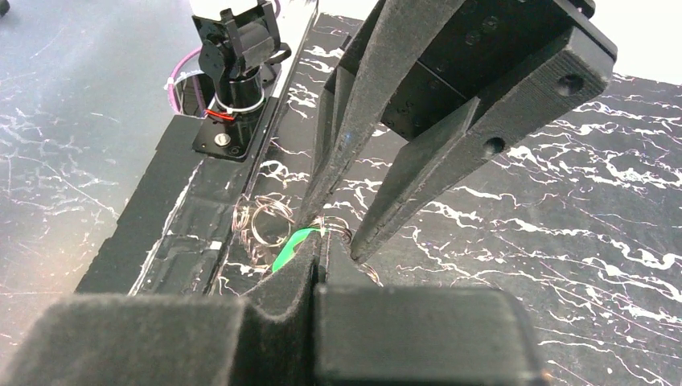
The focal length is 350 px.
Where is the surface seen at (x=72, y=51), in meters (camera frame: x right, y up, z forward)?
(-0.402, 0.218, 0.516)

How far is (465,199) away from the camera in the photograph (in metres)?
0.448

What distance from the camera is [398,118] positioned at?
0.179m

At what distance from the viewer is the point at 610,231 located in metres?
0.446

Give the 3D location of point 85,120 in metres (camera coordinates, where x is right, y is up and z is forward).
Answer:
(-0.333, 0.099, 0.448)

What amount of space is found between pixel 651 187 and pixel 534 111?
531mm

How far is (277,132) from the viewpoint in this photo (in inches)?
18.63

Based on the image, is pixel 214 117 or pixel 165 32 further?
pixel 165 32

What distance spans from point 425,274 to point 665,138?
0.499 metres

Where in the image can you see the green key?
[288, 248]

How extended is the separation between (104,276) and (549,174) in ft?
1.832

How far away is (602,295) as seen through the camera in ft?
1.299

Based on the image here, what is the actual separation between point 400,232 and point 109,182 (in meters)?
0.345

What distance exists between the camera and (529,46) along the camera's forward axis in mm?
121

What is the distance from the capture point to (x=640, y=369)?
0.356 metres

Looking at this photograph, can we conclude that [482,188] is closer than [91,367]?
No

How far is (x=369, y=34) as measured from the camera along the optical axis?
0.161 metres

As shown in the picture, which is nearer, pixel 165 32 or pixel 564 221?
pixel 564 221
